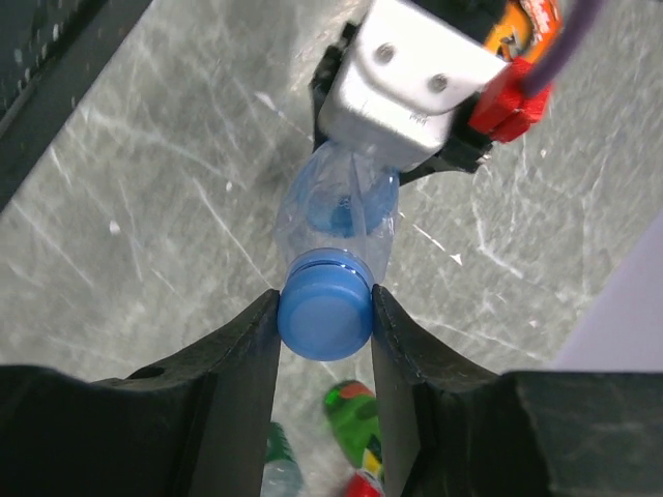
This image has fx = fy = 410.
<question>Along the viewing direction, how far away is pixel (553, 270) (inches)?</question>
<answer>23.4 in</answer>
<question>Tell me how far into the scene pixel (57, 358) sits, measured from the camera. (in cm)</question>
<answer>37.1 cm</answer>
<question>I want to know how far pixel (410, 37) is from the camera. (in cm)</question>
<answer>12.9 cm</answer>
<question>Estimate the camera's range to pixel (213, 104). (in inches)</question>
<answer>14.3 in</answer>
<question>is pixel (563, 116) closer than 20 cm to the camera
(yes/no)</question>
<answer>no</answer>
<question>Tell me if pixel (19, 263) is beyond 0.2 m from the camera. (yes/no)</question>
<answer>yes</answer>
